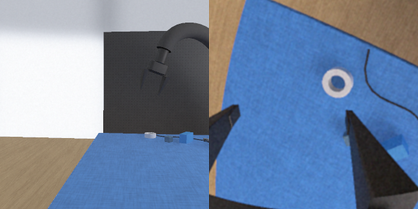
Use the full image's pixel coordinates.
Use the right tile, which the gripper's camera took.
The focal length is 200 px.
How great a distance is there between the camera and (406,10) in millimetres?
1029

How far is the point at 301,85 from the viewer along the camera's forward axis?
15.94 inches

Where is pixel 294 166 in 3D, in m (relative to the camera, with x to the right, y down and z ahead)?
(-0.049, 0.163, 0.508)

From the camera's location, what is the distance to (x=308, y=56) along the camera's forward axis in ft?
1.224

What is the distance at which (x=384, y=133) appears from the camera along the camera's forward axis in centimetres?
38.3

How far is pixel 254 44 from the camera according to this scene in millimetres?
409

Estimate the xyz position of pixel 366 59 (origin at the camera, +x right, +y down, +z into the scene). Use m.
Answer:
(0.093, -0.076, 0.332)

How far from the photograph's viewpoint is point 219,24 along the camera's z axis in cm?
158.4

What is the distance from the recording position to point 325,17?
123.0 cm

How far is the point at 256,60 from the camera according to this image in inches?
16.63

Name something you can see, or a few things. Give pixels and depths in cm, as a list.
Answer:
- block [397,147]: 34.3 cm
